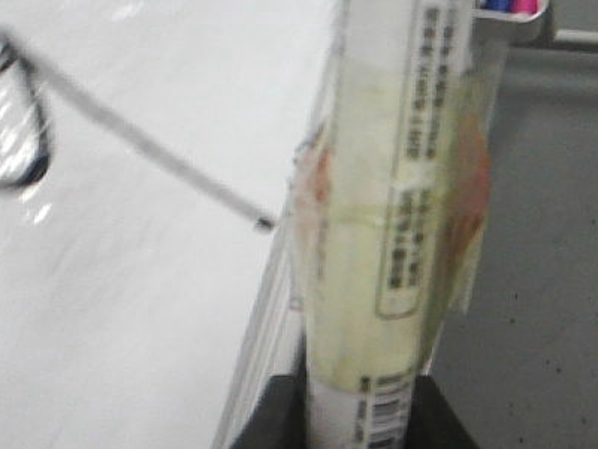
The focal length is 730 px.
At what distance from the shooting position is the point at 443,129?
0.278ft

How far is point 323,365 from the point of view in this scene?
97 mm

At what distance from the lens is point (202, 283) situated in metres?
0.243

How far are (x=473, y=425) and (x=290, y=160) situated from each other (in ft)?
2.832

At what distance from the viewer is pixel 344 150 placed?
0.280 feet

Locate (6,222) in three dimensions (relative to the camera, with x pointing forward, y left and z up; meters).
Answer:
(0.215, 0.082, 0.001)

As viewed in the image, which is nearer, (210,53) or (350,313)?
(350,313)

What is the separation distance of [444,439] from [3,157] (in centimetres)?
16.6

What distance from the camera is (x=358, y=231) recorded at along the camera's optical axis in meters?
0.088

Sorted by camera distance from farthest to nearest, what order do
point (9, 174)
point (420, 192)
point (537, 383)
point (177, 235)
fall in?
point (537, 383)
point (177, 235)
point (9, 174)
point (420, 192)

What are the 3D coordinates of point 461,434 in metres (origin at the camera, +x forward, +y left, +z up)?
(0.093, -0.021, -0.027)

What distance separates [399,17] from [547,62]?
1176 millimetres

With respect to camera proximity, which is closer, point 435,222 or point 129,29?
point 435,222

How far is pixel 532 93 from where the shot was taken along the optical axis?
1156mm

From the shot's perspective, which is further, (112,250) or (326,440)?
(112,250)

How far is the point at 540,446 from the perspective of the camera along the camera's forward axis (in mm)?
992

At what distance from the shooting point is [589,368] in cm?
100.2

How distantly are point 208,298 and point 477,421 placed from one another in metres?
0.872

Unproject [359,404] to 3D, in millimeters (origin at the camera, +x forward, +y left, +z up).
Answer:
(98, -8, -24)

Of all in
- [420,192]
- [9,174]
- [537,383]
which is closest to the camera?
[420,192]

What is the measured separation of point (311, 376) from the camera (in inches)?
3.94

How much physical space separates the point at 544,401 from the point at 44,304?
3.013 ft
